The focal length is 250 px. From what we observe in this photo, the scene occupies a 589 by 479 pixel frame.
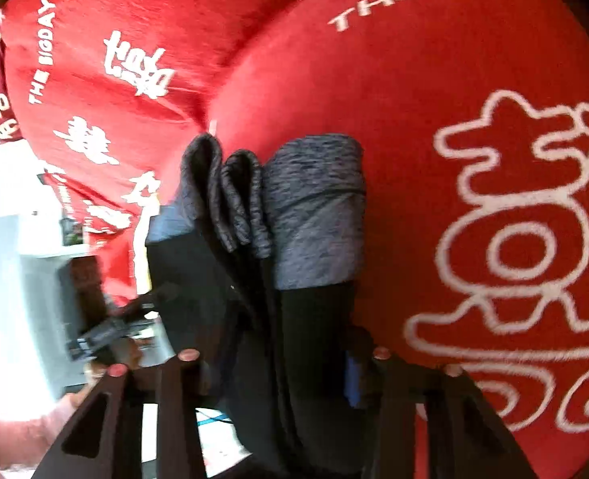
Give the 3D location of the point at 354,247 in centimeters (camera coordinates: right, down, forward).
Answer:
(2.3, 0.3, 9.1)

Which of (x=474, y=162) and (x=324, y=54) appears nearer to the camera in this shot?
(x=474, y=162)

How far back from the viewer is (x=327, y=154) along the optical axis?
0.089 metres

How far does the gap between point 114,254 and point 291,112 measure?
137.2cm

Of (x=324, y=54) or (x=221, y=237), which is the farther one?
(x=324, y=54)

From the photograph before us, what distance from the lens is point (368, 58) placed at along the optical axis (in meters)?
0.124

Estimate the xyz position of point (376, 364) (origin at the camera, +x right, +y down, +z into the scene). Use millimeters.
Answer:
(29, 43, 76)

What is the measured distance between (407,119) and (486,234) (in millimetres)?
70

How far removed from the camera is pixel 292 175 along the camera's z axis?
3.64 inches

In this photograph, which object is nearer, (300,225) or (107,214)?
(300,225)

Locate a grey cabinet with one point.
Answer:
(36, 292)

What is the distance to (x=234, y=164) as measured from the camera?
0.107 m

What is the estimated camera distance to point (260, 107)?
0.219m

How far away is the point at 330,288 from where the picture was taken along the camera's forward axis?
90mm

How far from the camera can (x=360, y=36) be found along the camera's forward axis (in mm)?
127

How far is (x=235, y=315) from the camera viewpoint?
10.4 centimetres

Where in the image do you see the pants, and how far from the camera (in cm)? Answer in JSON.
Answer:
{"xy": [273, 292], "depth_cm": 9.9}

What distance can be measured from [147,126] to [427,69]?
48.4 cm

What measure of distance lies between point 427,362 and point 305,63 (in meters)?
0.228
